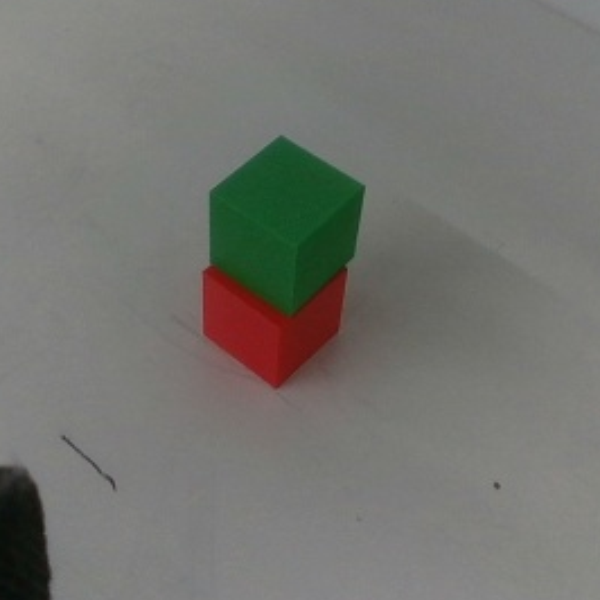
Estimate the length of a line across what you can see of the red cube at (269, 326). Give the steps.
Actual size ≈ 6.6 cm
Edge pixels: (203, 326), (336, 328)
Apparent size = √((336 - 203)² + (328 - 326)²) = 133 px
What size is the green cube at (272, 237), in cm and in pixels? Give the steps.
Actual size ≈ 6.7 cm
Edge pixels: (240, 284), (324, 163)
Apparent size = √((324 - 240)² + (284 - 163)²) = 147 px
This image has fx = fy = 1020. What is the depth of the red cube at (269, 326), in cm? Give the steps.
Depth = focal length · actual size / apparent size = 1020 · 6.6 / 133 = 50.6 cm
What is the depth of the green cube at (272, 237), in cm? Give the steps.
Depth = focal length · actual size / apparent size = 1020 · 6.7 / 147 = 46.5 cm
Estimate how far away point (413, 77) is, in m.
0.664
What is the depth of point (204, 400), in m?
0.490
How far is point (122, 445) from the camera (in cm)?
47.0
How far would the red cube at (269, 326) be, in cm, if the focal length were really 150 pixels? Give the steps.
Depth = focal length · actual size / apparent size = 150 · 6.6 / 133 = 7.4 cm
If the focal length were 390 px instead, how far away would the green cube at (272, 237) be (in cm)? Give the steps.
Depth = focal length · actual size / apparent size = 390 · 6.7 / 147 = 17.8 cm
